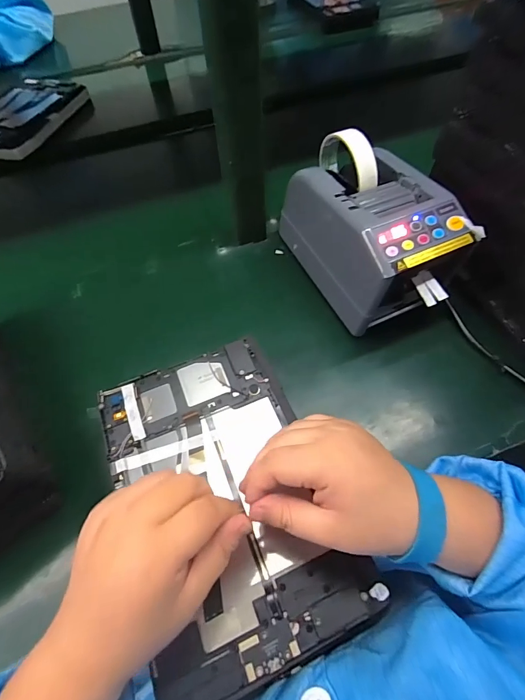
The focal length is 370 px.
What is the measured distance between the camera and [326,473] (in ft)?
0.700

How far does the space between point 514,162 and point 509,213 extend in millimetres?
47

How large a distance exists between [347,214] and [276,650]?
13.28 inches

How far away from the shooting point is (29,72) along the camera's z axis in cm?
92.2

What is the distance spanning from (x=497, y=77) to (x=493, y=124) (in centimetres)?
3.8

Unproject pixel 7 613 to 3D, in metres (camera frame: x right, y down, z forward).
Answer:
(-0.211, 0.217, 0.327)

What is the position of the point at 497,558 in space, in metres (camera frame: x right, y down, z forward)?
(0.146, 0.128, 0.238)

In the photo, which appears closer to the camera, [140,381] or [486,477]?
[486,477]

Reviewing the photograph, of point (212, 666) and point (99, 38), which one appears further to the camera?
point (99, 38)

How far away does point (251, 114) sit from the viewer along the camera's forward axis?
359 mm

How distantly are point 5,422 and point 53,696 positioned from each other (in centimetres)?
20.1

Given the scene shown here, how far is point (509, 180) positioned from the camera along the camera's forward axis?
34.9 cm

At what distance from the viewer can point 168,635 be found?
0.669 ft

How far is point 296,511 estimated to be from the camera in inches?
9.04

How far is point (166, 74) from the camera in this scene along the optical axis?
908 millimetres

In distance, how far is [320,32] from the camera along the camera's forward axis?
0.923 meters

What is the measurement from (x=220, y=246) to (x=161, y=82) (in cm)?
72.3

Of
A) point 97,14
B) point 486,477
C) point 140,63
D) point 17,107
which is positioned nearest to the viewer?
point 486,477

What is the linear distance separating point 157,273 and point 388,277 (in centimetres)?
29.4

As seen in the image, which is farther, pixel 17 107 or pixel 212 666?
pixel 17 107

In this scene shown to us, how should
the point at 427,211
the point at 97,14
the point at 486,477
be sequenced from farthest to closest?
the point at 97,14
the point at 427,211
the point at 486,477

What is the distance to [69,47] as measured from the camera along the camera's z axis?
108.7 cm

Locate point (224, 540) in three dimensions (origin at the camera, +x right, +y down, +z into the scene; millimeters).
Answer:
(-22, 111, 227)
